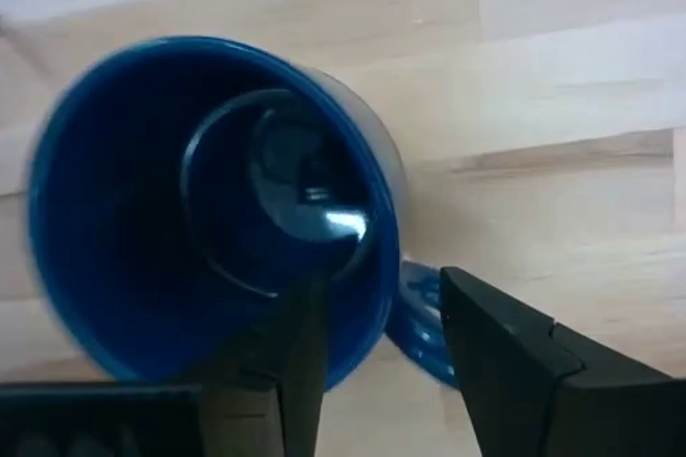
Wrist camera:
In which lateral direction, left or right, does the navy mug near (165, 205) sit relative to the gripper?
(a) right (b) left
b
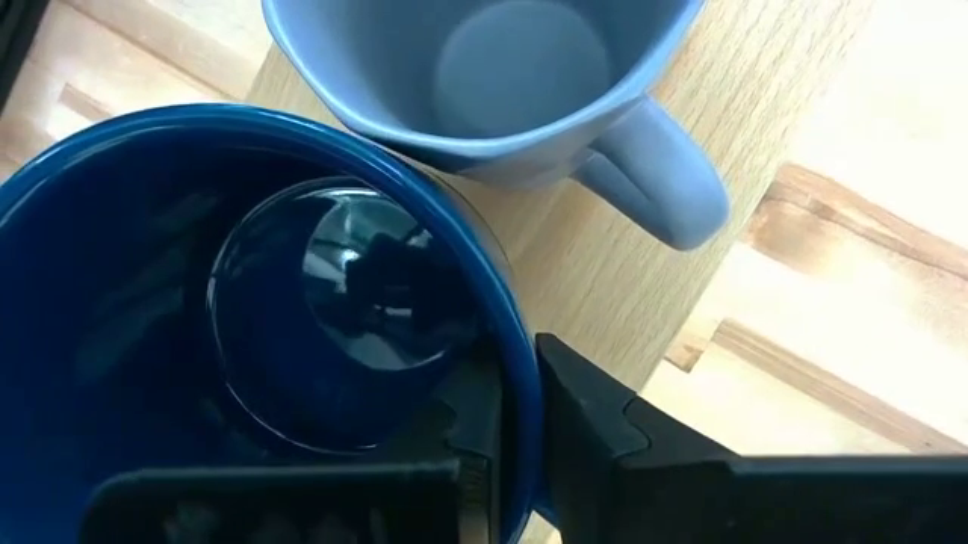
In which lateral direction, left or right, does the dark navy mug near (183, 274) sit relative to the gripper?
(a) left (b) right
a
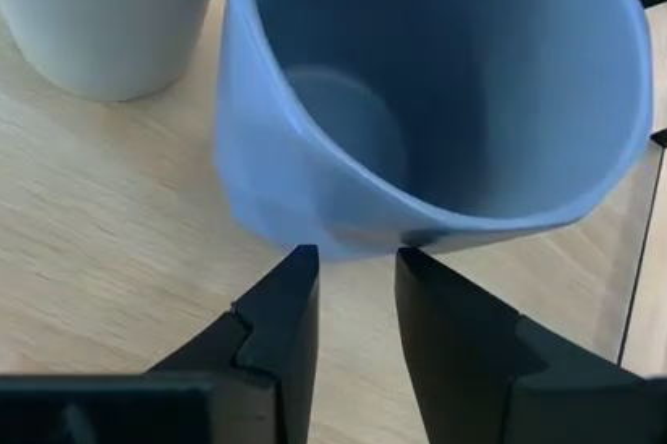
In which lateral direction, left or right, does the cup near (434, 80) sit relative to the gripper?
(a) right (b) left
a
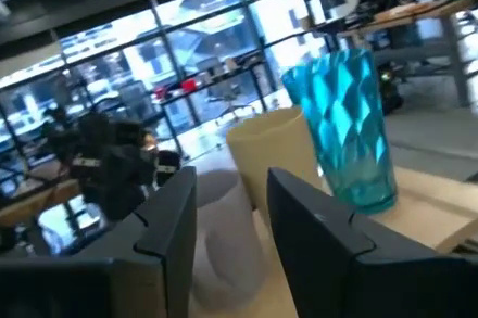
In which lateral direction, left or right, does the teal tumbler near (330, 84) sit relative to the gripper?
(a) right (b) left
a
